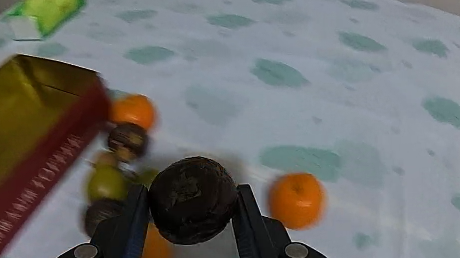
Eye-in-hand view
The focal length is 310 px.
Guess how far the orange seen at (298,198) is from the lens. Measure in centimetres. approximately 18.7 cm
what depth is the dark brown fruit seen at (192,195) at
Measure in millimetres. approximately 111 mm
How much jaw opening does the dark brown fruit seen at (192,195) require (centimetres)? approximately 3.4 cm
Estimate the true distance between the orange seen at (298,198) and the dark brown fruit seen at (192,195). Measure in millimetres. approximately 106 mm
